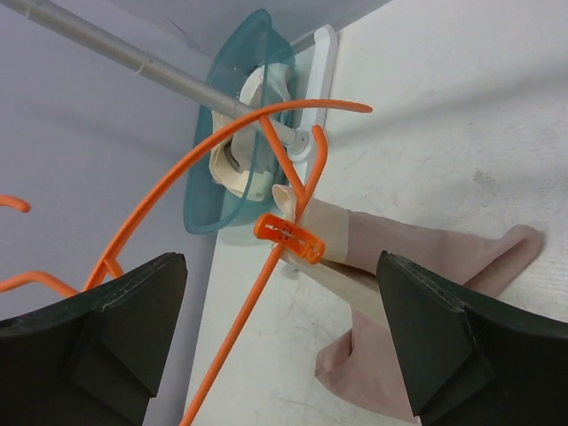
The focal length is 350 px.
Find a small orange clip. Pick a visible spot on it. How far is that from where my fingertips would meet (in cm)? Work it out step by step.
Where the fingertips would meet: at (275, 255), depth ≈ 14.9 cm
Small orange clip: at (272, 228), depth ≈ 21.1 cm
Ahead = object depth - fingertip depth = 21.1 - 14.9 = 6.2 cm
Right of the fingertips ≈ -0.3 cm
Down from the fingertips ≈ -0.9 cm
Total distance = √(ahead² + right² + down²) = √(6.2² + (-0.3)² + (-0.9)²) = 6.3 cm
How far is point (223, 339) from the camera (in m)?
0.582
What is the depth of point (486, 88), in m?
0.332
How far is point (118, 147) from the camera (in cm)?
60.1
